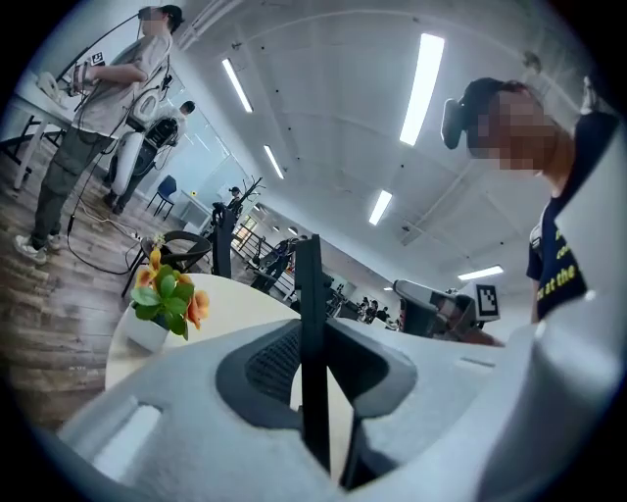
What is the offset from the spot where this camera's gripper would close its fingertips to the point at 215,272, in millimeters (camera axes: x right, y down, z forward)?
(-637, 97, 729)

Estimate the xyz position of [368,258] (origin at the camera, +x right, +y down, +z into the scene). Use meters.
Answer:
(1.729, 0.305, 4.460)

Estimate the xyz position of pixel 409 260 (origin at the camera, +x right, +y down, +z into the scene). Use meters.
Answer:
(3.072, 0.373, 4.228)

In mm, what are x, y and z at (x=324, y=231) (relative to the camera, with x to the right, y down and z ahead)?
(372, -559, 4878)

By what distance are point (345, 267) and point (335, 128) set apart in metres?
4.447

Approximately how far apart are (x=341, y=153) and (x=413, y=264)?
12.806 ft

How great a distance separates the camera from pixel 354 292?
5.346 m

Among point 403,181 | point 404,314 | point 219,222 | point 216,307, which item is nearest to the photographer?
point 404,314

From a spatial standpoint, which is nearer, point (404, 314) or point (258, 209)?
point (404, 314)

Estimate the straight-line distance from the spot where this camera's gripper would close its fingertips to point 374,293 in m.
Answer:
5.843

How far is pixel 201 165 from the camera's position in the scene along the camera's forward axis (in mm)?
3072

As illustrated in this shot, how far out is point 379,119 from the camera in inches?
77.56

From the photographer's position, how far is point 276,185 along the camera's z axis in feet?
18.543

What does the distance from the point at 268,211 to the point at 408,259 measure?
5.317 m

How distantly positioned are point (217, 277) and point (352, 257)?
431.2 centimetres

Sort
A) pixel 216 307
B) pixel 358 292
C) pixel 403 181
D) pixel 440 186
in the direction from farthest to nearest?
pixel 358 292, pixel 403 181, pixel 440 186, pixel 216 307

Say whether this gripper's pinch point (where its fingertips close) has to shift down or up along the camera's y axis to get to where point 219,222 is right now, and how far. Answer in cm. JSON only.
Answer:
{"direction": "up", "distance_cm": 22.8}

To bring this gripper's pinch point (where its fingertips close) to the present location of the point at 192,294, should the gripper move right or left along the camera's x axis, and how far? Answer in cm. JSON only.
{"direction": "left", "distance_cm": 16.2}

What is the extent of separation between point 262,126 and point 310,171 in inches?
81.56

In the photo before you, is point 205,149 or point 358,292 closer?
point 205,149

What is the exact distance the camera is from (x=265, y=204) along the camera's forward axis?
552.9cm

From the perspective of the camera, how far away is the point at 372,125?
216.5 cm

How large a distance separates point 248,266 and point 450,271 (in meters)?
6.529

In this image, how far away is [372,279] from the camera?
5322 mm

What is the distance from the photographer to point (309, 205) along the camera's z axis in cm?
519.2

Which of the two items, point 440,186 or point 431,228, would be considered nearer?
point 440,186

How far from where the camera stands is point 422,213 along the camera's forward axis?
308.7 cm
